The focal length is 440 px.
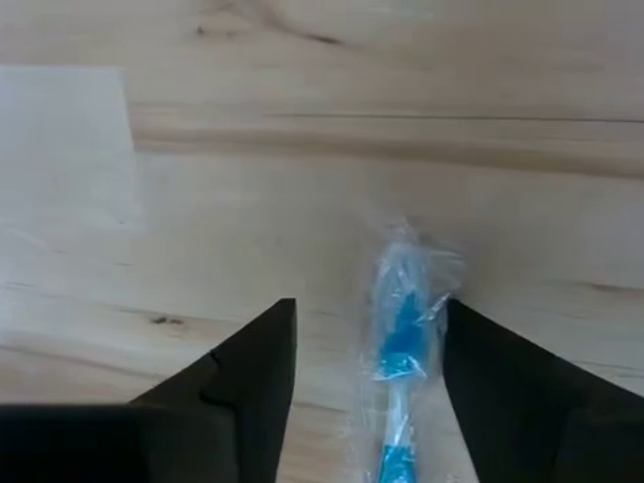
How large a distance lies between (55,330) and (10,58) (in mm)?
88

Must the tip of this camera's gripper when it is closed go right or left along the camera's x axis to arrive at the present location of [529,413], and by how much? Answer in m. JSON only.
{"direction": "right", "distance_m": 0.020}

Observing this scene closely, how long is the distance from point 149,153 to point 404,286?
7.0cm

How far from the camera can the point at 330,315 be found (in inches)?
4.40

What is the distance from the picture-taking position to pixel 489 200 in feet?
0.29

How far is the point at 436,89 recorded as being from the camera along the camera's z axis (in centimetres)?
8.2

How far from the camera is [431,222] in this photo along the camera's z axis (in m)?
0.09

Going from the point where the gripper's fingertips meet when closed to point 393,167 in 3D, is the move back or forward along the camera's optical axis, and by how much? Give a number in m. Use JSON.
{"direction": "back", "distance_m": 0.019}

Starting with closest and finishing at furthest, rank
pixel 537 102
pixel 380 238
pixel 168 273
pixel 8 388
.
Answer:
pixel 537 102 → pixel 380 238 → pixel 168 273 → pixel 8 388

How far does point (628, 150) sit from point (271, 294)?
0.08 metres

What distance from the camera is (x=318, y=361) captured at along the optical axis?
0.391 ft

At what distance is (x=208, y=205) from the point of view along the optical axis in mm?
108

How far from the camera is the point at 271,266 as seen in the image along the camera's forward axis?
11.0 centimetres

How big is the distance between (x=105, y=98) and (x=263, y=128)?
4.1 centimetres

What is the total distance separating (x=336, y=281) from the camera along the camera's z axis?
0.349 feet

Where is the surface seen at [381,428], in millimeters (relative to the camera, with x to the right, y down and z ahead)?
(17, 53, 123)

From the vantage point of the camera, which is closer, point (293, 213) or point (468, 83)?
point (468, 83)

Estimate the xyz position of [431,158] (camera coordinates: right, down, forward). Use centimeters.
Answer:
(2.2, -1.7, 8.8)

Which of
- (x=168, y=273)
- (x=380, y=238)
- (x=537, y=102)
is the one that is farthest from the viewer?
(x=168, y=273)

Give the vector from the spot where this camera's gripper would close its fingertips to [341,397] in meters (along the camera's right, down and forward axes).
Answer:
(-0.006, 0.026, 0.014)

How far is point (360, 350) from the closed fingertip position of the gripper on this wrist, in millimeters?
11

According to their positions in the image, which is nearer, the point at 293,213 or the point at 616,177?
the point at 616,177

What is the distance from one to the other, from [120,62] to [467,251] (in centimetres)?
8.9

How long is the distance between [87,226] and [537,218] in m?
0.12

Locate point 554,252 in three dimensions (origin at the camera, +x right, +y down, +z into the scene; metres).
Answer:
(0.048, 0.002, 0.088)

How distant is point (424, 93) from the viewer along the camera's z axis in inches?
3.25

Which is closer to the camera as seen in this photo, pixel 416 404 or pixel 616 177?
pixel 616 177
